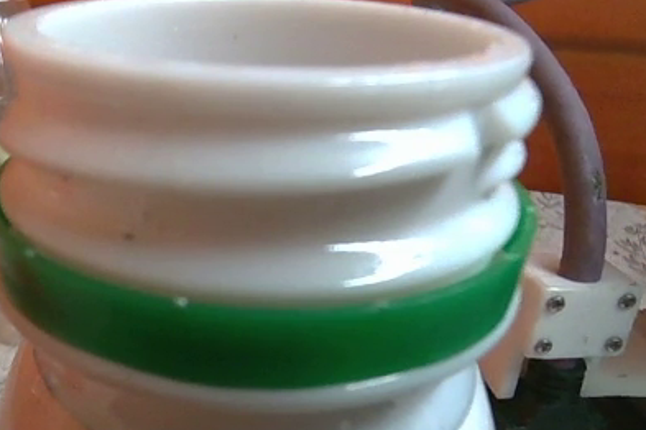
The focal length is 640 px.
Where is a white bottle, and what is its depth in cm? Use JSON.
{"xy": [263, 227], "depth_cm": 5.1}
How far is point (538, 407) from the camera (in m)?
0.15
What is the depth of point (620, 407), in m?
0.17
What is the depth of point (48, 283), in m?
0.06
